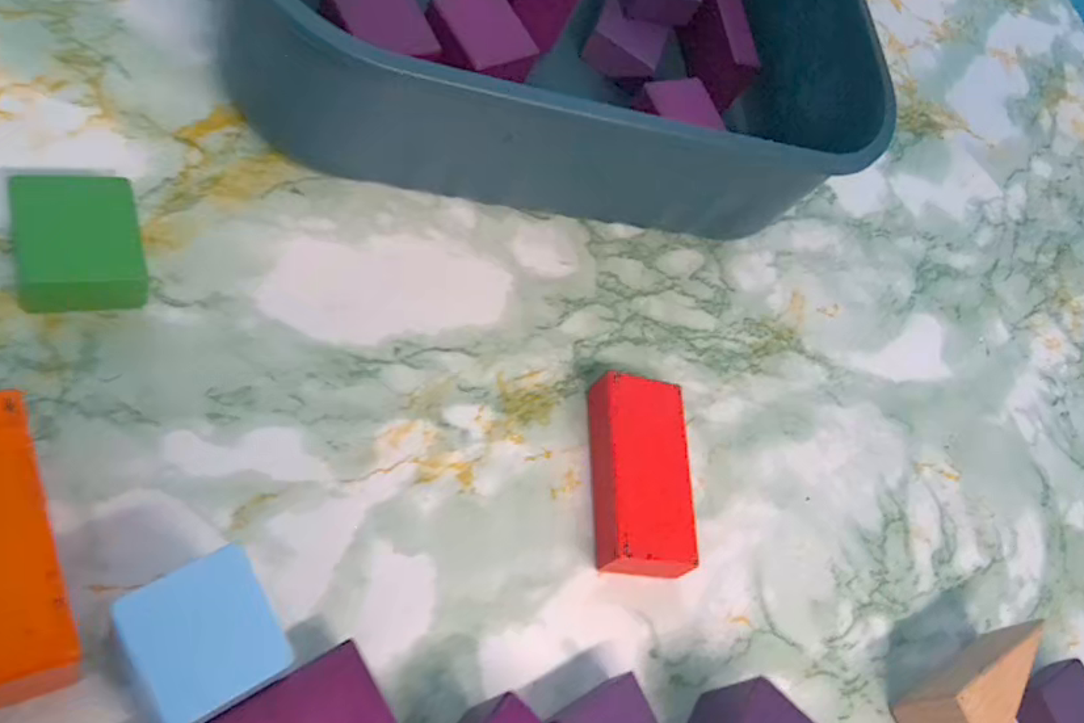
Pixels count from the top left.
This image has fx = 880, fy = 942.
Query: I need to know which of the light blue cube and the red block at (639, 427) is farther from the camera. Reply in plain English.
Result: It would be the red block.
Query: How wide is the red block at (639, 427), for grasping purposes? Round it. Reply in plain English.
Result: Looks like 3 centimetres.
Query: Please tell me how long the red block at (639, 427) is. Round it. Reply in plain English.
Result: I make the red block at (639, 427) about 6 centimetres.
